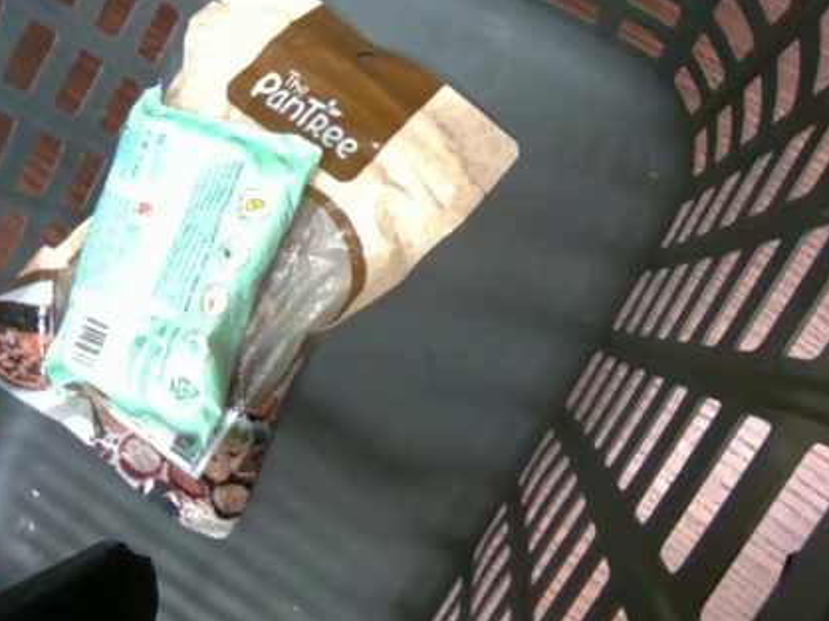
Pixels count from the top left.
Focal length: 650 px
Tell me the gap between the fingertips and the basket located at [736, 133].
226 mm
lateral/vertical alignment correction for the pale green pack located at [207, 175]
92 mm to the left, then 26 mm up
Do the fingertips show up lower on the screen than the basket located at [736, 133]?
yes
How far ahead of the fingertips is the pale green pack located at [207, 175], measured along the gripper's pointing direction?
173 mm
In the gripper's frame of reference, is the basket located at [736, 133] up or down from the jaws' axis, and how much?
39 mm up
